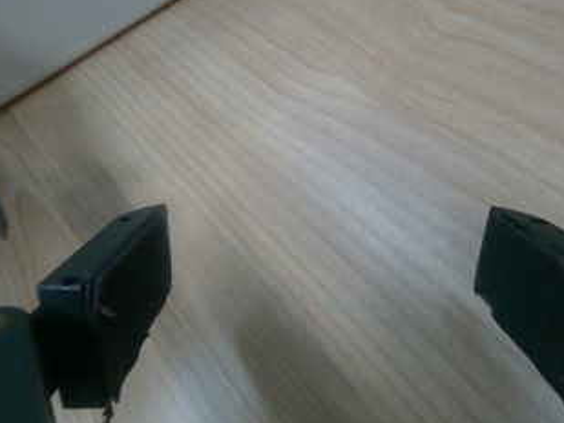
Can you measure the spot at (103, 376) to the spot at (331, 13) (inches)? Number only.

7.1

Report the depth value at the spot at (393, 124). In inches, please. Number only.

5.9

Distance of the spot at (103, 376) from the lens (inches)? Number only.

2.6

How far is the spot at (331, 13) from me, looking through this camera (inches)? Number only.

7.4

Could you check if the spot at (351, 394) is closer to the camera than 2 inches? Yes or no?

No

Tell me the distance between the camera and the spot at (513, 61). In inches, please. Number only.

6.1

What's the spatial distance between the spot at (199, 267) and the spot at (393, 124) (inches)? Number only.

3.5

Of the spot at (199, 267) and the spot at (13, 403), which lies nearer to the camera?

spot at (13, 403)

